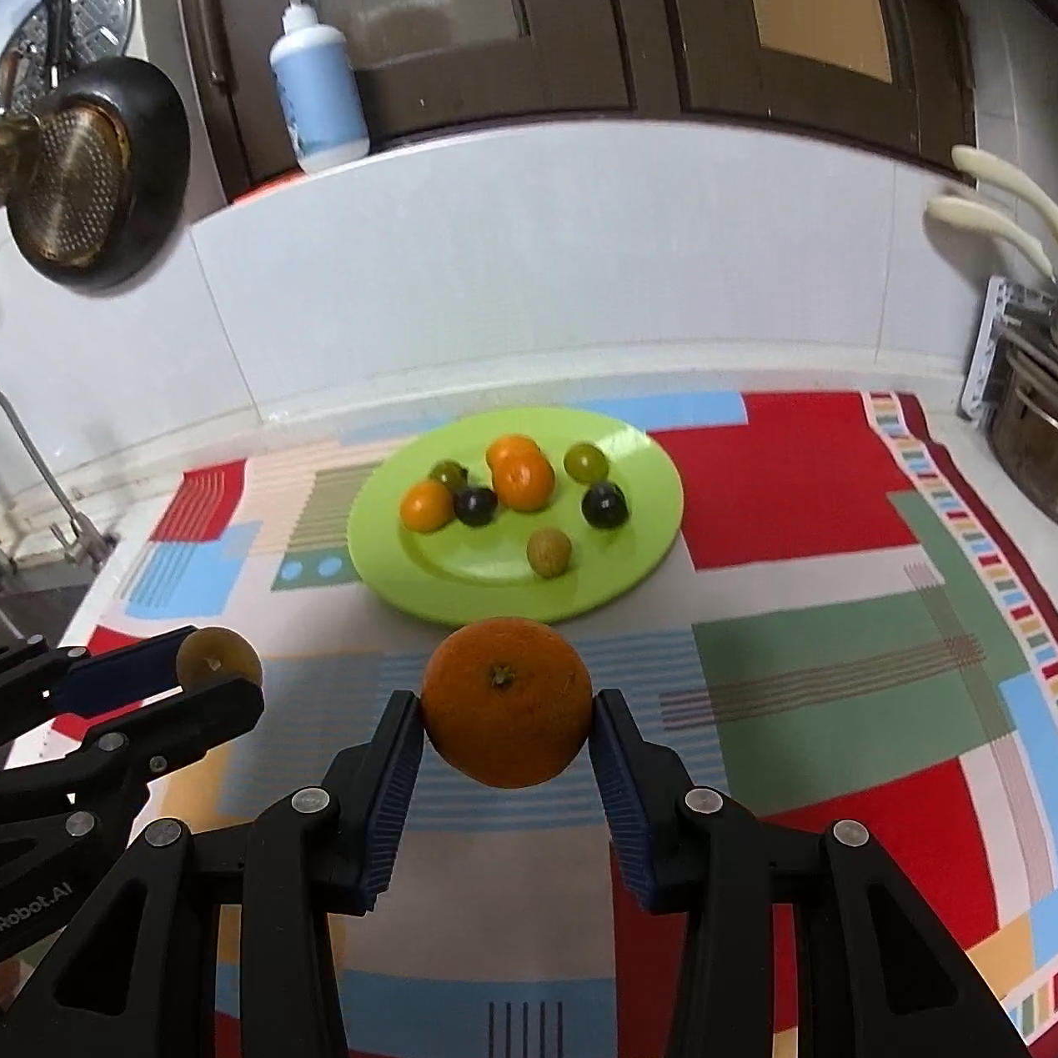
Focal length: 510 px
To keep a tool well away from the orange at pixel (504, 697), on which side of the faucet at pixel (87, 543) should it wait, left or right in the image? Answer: Left
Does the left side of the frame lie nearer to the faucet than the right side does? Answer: Yes
